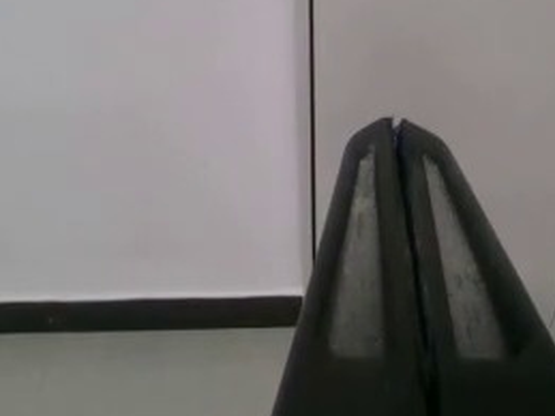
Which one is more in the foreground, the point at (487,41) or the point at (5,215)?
Should be the point at (487,41).

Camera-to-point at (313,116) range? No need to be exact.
The point at (313,116) sits about 20 inches away.

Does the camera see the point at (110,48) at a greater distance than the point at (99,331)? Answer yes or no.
no

